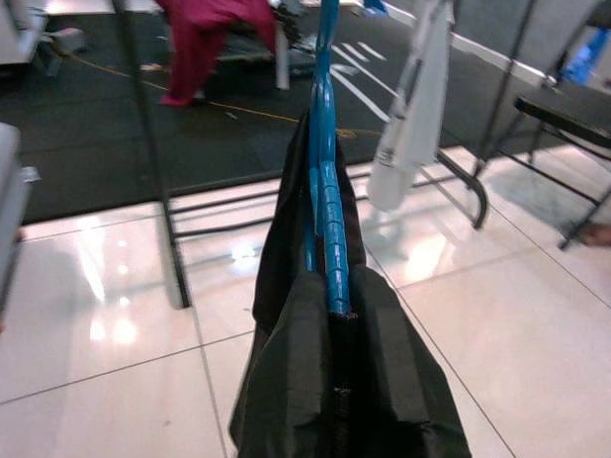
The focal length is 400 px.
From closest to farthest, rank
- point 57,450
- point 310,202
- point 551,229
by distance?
point 310,202 < point 57,450 < point 551,229

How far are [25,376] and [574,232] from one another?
154.7 cm

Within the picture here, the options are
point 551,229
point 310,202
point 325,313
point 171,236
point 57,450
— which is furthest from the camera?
point 551,229

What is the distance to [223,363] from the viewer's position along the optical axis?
2.982 ft

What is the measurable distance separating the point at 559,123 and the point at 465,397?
894mm

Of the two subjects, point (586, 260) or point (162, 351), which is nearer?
point (162, 351)

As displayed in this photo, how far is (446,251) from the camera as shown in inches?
46.93

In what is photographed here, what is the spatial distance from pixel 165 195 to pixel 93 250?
368mm

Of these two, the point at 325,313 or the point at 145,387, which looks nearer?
the point at 325,313

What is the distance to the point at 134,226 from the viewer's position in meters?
1.259

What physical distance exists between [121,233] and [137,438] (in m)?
0.645

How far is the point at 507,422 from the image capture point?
815 millimetres

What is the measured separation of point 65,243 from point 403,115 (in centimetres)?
102.7

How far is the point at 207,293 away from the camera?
3.474ft

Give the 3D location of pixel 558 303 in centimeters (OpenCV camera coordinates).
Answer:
(66.5, 19.6, 105.5)

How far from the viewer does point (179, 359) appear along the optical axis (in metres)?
0.910

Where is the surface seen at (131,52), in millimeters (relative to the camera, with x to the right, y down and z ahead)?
(-325, -329, 747)

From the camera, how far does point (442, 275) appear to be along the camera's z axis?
1.116m

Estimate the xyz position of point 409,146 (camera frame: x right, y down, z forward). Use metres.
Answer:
(0.268, -0.213, 1.038)

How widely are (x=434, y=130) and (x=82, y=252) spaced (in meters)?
1.039

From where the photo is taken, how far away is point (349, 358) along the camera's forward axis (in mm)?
77

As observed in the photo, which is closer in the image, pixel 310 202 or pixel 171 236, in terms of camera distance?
pixel 310 202

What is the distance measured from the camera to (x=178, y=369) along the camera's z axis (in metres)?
0.891
